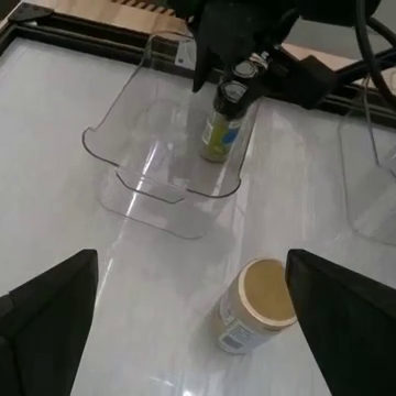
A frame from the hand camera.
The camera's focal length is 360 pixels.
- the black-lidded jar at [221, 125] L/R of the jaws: Right.
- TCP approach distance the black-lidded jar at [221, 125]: 366 mm.
